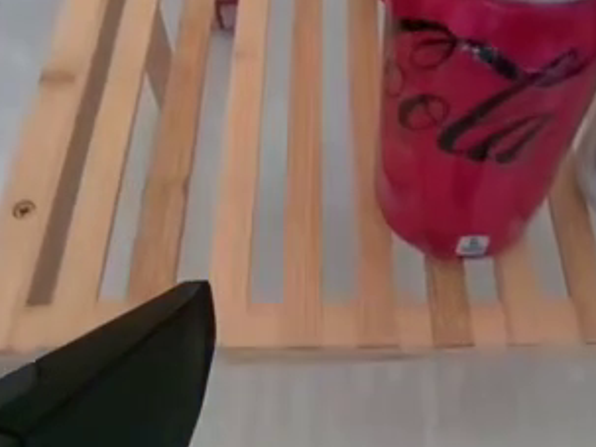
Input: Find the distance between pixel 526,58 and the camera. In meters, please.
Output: 0.145 meters.
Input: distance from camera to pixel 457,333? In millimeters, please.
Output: Its depth is about 225 millimeters.
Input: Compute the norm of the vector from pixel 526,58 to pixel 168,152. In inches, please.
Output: They're about 6.4 inches apart.
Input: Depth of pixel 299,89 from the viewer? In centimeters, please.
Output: Roughly 28.5 centimeters from the viewpoint.
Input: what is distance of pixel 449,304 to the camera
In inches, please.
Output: Depth: 9.1 inches.
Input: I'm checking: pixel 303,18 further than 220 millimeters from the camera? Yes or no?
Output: yes
